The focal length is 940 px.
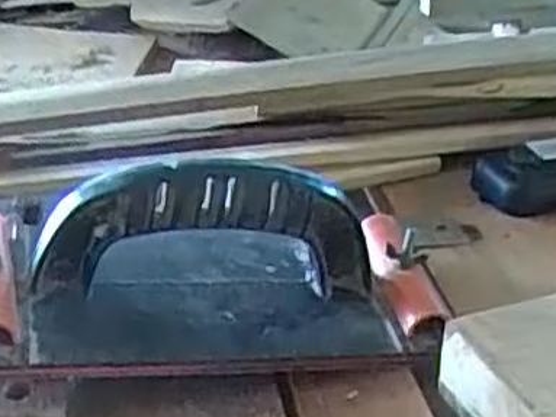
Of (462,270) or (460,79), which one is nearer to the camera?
(462,270)

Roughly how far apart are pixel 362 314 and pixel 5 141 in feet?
0.786

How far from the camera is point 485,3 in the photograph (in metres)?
1.415

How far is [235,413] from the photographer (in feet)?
1.268

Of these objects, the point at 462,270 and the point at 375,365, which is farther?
the point at 462,270

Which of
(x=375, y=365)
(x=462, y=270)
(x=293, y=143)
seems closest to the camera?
(x=375, y=365)

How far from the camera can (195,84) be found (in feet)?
1.869

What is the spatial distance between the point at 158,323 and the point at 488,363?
0.454ft

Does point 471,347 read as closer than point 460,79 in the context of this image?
Yes

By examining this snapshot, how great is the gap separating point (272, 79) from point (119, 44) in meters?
2.181

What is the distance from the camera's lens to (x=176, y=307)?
16.27 inches

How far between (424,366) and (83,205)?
16.1cm

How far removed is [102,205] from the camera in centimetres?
39.5

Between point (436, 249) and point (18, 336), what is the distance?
23.2 cm

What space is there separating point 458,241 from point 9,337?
0.252 m

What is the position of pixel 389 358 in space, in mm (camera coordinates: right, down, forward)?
(48, 65, 411)

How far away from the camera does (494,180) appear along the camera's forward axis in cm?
55.9

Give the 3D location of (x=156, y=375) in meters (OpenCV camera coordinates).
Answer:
(-0.050, 0.069, 0.386)

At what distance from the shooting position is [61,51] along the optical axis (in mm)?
2311

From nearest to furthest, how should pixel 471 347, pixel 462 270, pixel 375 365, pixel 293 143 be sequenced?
pixel 471 347 → pixel 375 365 → pixel 462 270 → pixel 293 143

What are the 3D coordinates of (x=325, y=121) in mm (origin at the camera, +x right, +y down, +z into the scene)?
(30, -54, 588)

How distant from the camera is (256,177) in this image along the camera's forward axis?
1.291 ft

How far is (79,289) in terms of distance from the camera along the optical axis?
0.404 m
